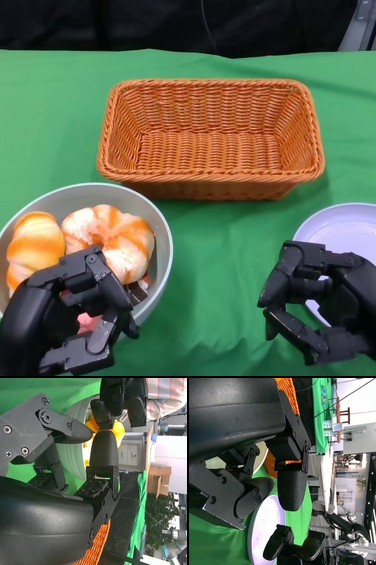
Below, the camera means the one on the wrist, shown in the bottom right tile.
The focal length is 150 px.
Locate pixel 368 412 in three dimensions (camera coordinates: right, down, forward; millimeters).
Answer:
(1136, -786, 1961)

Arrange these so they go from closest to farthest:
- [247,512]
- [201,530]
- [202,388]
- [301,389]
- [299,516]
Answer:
[202,388]
[247,512]
[201,530]
[299,516]
[301,389]

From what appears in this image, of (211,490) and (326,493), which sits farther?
(326,493)

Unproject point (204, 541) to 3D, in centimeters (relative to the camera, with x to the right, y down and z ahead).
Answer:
(-14.9, 13.3, 29.4)

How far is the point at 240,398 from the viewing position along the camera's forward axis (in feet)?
0.229

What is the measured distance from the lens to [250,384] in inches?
2.95

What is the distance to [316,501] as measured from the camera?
198.9 cm

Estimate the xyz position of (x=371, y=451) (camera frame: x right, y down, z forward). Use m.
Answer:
(0.751, -0.170, 1.252)

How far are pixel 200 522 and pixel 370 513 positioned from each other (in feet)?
20.910

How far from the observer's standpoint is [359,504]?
5598 mm

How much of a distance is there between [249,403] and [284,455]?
6.5cm

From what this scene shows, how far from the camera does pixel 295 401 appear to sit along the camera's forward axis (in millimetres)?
461

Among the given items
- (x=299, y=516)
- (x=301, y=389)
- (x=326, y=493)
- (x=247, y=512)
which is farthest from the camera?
(x=326, y=493)

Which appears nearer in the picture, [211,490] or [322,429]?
[211,490]

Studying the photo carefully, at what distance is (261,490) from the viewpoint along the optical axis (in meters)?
0.121

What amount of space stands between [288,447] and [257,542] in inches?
13.12

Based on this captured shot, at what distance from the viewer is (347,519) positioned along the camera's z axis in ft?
7.695

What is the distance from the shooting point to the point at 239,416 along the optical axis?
0.070 m

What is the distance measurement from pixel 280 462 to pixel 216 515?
7.6 centimetres

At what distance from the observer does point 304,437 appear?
145 millimetres

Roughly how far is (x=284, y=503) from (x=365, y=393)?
85.43 inches

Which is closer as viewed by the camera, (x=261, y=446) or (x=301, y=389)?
(x=261, y=446)

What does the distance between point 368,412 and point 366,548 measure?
2.065 metres
